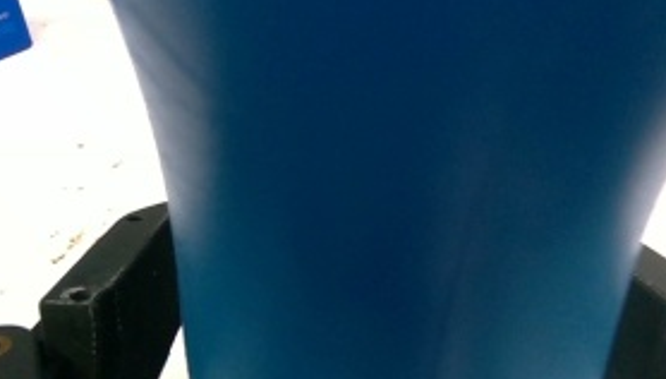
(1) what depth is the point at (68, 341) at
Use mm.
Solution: 65 millimeters
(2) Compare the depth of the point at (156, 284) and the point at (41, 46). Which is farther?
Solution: the point at (41, 46)
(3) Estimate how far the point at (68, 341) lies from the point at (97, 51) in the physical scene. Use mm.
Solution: 364 millimeters
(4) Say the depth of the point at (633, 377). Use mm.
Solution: 75 millimeters
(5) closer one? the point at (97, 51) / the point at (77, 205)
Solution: the point at (77, 205)
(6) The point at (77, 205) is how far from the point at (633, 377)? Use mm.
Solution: 221 millimeters
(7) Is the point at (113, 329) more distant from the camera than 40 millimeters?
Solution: yes
